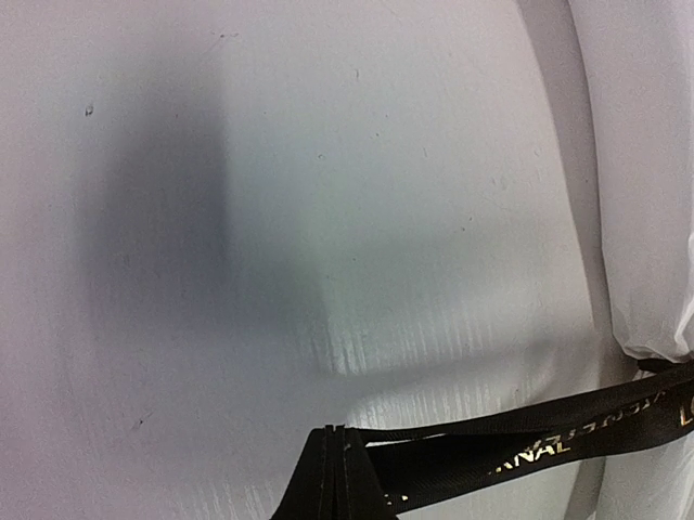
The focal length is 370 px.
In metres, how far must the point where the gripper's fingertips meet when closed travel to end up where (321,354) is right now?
0.04

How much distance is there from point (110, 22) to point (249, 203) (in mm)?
111

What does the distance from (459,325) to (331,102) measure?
3.94 inches

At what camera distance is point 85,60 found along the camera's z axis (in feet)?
0.38

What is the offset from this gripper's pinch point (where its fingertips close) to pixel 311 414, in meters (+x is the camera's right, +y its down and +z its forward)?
(-0.009, 0.005, 0.028)

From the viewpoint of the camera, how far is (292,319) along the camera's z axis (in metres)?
0.12

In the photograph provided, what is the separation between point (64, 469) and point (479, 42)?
0.27m

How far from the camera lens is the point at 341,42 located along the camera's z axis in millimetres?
140

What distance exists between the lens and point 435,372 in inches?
5.22

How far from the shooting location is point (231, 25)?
0.429 feet

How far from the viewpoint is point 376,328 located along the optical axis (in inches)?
5.11

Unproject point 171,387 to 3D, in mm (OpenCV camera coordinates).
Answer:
(-57, 46, 113)

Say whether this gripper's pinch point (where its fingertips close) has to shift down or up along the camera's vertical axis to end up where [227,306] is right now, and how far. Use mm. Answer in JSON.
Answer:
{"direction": "up", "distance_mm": 34}

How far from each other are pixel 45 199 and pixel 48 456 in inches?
3.95

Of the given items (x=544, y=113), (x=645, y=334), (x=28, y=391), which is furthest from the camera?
(x=544, y=113)

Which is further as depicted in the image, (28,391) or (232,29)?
(232,29)

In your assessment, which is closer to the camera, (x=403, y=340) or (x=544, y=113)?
(x=403, y=340)

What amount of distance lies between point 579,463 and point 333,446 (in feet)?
0.52

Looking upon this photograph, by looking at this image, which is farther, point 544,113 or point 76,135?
point 544,113

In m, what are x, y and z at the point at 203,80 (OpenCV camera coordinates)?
(-0.052, -0.067, 0.126)

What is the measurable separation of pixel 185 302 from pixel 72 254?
48 millimetres

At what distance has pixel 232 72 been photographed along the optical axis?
0.13m

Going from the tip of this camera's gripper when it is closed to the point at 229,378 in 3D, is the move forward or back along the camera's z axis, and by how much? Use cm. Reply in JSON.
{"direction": "forward", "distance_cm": 2.4}

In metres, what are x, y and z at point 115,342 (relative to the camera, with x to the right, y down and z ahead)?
(-0.077, 0.031, 0.110)

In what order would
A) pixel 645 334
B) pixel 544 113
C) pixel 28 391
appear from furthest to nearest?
pixel 544 113 > pixel 645 334 > pixel 28 391

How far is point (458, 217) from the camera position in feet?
0.46

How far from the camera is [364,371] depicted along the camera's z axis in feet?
0.42
